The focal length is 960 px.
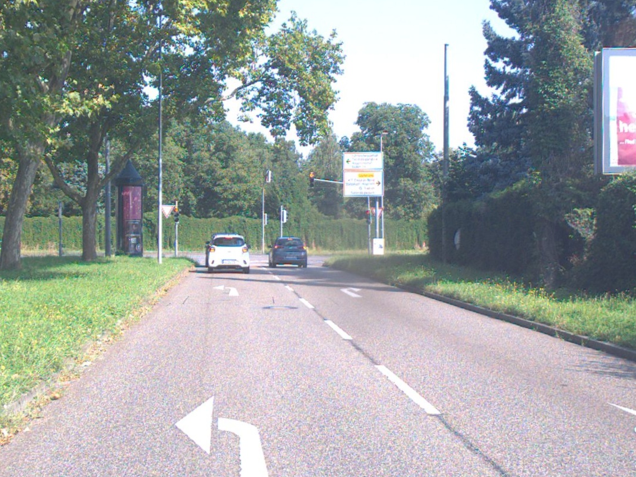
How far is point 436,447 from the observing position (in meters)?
6.82

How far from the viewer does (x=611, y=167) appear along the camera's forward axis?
22.8 metres

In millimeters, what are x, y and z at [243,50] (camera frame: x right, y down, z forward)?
(-2911, -6982, 37044)

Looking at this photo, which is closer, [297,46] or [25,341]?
[25,341]

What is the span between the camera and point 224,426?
7389 millimetres

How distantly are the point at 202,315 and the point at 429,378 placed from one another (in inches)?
323

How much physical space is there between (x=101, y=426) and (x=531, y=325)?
440 inches

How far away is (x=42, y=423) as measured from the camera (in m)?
7.42

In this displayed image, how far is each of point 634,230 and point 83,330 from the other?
11930 mm

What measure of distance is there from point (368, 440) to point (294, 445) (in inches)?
22.2

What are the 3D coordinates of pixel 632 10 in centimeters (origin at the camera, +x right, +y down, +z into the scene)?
(848, -588, 2657)

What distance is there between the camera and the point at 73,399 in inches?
334

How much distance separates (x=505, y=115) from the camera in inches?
1503

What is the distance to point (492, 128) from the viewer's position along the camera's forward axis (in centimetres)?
3828

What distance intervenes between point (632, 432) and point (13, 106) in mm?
15994

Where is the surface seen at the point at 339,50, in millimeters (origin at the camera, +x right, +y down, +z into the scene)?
(963, -8350, 44552)

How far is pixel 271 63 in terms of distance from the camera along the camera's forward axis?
44683mm

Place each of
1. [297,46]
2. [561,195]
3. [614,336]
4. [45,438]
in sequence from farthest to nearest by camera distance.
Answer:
[297,46] > [561,195] > [614,336] > [45,438]

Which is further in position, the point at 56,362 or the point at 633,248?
the point at 633,248

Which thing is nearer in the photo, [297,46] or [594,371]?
[594,371]

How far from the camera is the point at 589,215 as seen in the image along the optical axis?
928 inches

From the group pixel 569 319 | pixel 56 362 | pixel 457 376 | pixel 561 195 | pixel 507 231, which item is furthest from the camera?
pixel 507 231

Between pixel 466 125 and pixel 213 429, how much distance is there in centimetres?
3271
